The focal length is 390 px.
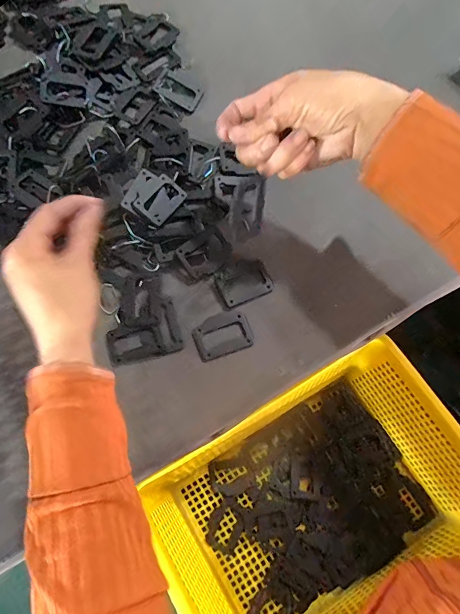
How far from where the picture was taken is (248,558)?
0.415 meters

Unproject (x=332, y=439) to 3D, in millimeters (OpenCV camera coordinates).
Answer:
(122, 159, 465)

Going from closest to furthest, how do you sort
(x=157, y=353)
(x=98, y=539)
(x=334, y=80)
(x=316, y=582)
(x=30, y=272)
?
1. (x=98, y=539)
2. (x=30, y=272)
3. (x=334, y=80)
4. (x=157, y=353)
5. (x=316, y=582)

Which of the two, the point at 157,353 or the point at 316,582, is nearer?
the point at 157,353

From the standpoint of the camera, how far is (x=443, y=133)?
273 mm

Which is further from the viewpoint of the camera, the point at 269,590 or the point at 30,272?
the point at 269,590

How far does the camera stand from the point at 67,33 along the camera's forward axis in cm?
43.6

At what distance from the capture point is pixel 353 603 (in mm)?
380

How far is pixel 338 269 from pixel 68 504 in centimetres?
30.6

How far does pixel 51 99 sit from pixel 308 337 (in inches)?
14.35

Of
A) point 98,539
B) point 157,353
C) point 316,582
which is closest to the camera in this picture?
point 98,539

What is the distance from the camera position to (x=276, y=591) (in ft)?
1.323

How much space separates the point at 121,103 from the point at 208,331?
0.904 feet

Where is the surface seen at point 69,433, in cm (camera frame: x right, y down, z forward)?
(-10.4, 8.2, 24.0)

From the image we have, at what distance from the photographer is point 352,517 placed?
0.435 metres

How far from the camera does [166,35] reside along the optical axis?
465mm

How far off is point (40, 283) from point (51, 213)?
0.060 m

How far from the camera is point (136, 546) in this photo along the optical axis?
245 millimetres

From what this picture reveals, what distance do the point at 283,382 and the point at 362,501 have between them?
20.6cm

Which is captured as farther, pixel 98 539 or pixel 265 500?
pixel 265 500

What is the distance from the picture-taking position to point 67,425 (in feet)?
0.790

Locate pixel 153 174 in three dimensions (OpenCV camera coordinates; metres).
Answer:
(-0.076, -0.130, 0.388)

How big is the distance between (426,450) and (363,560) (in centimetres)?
13.8
